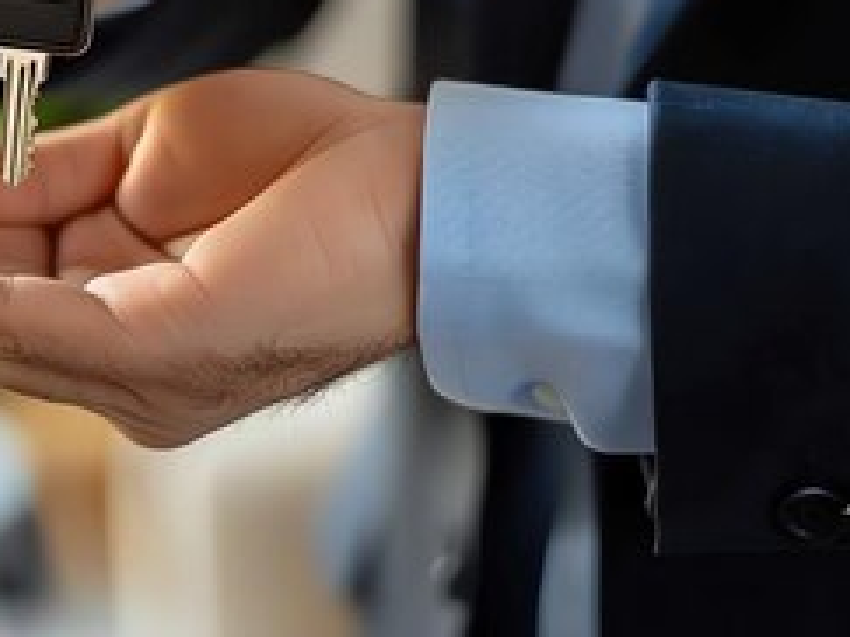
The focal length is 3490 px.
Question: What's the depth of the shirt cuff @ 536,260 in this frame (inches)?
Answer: 33.3 inches.

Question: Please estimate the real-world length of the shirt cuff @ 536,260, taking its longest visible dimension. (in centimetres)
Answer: 8.9 centimetres.

